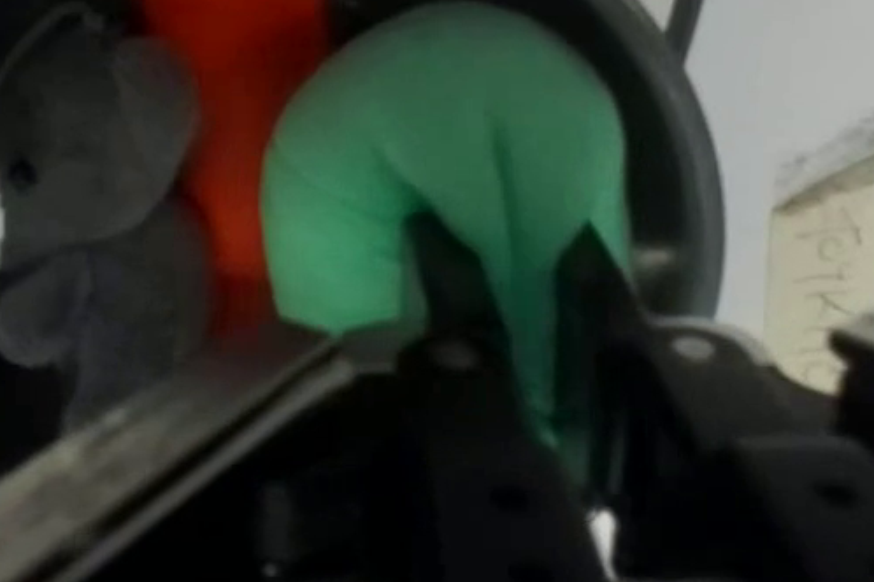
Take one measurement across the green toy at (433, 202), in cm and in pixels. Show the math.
Real size ≈ 4.6 cm
Endpoints: (265, 162), (626, 250)
Size in pixels = √((626 − 265)² + (250 − 162)²) = 372 px
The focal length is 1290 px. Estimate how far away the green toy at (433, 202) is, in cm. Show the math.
Depth = focal length × real size ÷ size in pixels = 1290 × 4.6 ÷ 372 = 16.0 cm
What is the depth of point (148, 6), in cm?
18.8
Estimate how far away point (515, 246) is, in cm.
14.9
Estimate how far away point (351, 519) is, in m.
0.124
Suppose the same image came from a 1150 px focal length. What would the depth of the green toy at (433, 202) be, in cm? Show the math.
Depth = focal length × real size ÷ size in pixels = 1150 × 4.6 ÷ 372 = 14.2 cm
